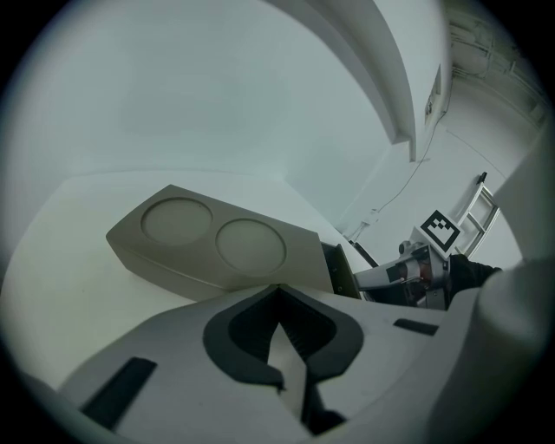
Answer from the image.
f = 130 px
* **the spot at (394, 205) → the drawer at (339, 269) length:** 1864 millimetres.
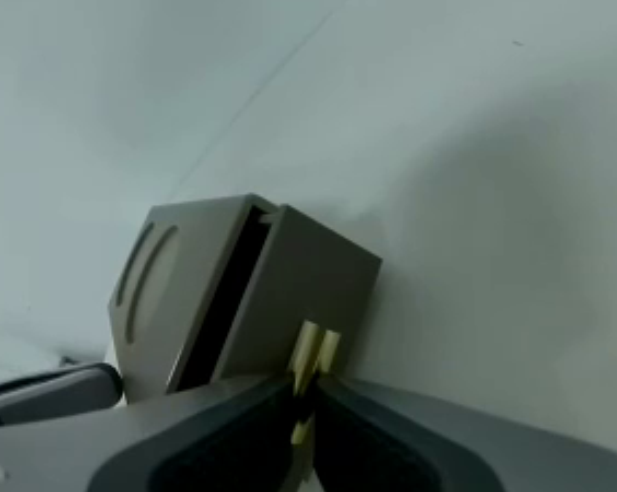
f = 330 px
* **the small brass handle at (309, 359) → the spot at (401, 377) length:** 49 millimetres.
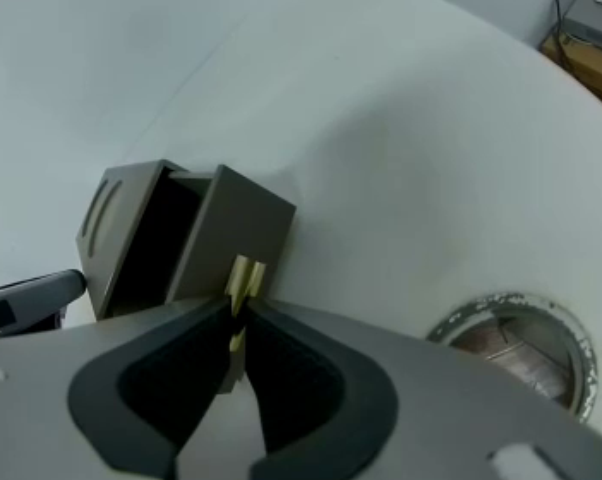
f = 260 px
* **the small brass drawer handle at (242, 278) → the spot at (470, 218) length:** 105 millimetres.
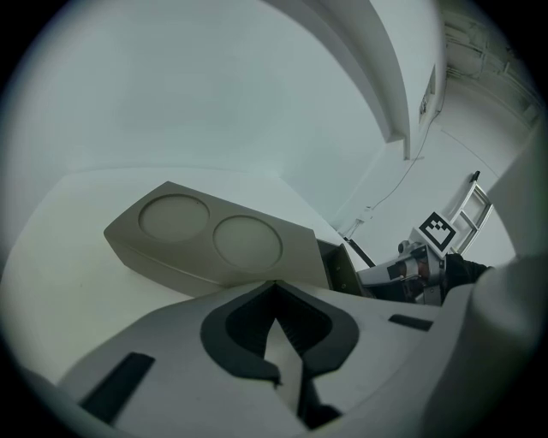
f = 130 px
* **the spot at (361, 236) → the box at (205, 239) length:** 2191 millimetres.
